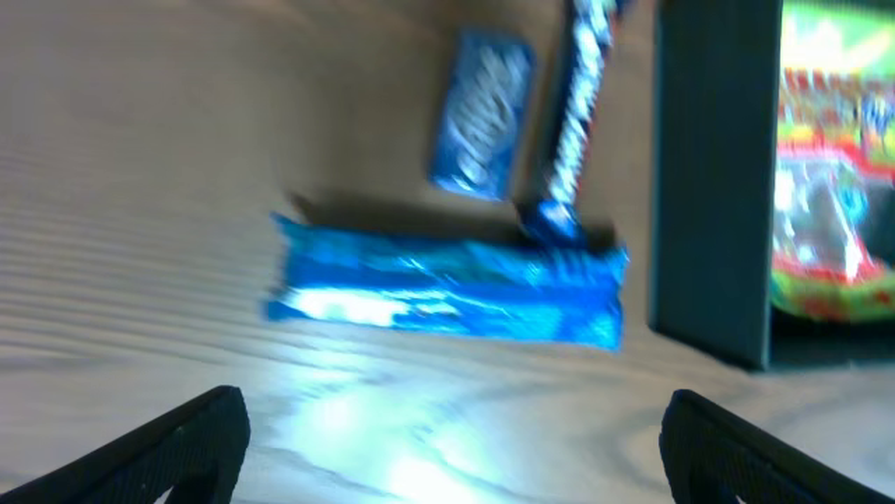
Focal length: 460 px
Input: How far across, left or right, is the small blue mint box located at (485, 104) from the jaws? Reply in plain English.
Output: About 1.8 centimetres right, I think.
Input: What distance lies between the long blue biscuit bar located at (462, 287) and the tips of the gripper? Reply in plain English.
Output: Distance is 11.2 centimetres.
Input: In this picture, how far from the camera is the small blue mint box? Reply in plain English.
Output: Approximately 21.9 centimetres.
